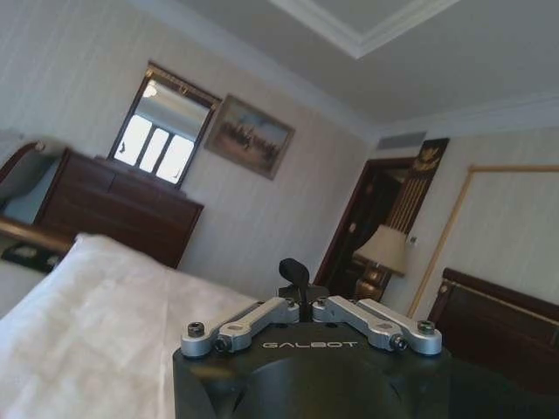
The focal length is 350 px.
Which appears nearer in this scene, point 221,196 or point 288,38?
point 288,38

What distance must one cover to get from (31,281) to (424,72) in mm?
2830

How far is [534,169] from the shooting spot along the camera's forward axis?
216.7 centimetres

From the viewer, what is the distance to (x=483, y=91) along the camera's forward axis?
258.3cm

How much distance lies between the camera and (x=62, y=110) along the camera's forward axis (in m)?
3.019

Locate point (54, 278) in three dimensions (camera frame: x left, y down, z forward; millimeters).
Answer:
(665, 189, 998)

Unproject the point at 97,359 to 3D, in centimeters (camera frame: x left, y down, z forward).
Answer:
(36.4, 28.6, 67.3)

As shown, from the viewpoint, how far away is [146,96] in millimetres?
3195

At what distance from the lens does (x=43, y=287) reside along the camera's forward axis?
943 millimetres

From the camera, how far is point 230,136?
352.1 cm

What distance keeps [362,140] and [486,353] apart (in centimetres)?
269.7

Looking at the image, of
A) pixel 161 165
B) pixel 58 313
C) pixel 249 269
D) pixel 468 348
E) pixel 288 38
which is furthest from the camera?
pixel 249 269

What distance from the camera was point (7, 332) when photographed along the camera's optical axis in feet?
2.229

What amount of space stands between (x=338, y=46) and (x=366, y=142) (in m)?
1.510

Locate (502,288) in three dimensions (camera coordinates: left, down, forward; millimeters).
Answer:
(-1272, 427, 1967)

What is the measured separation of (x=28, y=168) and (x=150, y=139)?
3.391 feet

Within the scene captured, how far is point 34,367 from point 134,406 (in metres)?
0.182

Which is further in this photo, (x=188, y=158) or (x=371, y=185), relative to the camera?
(x=371, y=185)

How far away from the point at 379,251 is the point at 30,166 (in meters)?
2.707

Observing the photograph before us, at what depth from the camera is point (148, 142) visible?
10.691ft

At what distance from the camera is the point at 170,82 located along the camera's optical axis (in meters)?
3.224

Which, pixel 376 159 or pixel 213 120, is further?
pixel 376 159

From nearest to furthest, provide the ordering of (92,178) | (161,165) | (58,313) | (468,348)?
1. (58,313)
2. (468,348)
3. (92,178)
4. (161,165)
